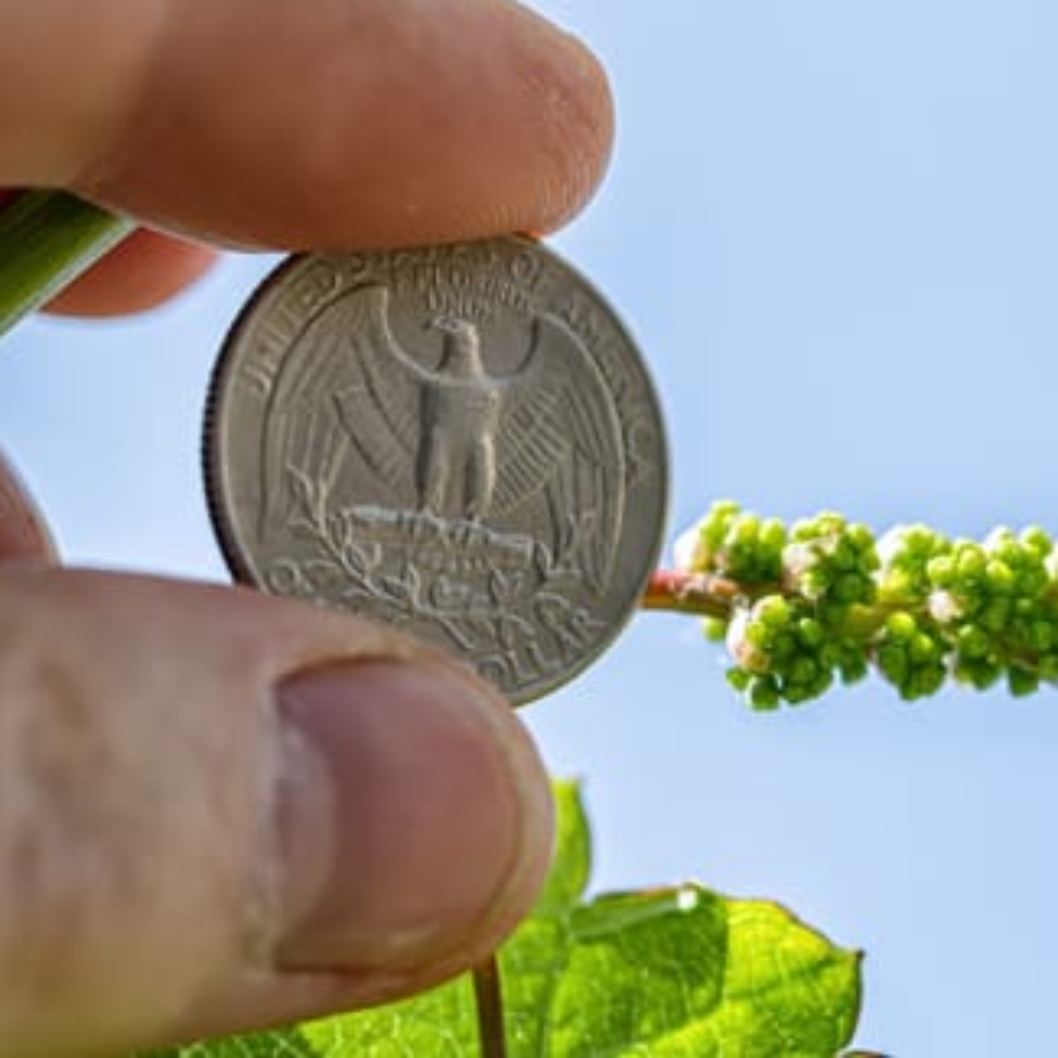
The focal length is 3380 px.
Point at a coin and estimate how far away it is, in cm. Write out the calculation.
Location: (444, 454)
Edges: (232, 330), (649, 571)
Size in the image = √((649 - 232)² + (571 - 330)²) = 482 px
Real size ≈ 2.4 cm
Depth = focal length × real size / size in the image = 3380 × 2.4 / 482 = 16.8 cm
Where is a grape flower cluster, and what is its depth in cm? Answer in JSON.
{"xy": [945, 607], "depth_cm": 16.8}
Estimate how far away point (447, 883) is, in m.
0.15
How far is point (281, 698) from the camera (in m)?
0.15
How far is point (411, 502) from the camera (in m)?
0.17
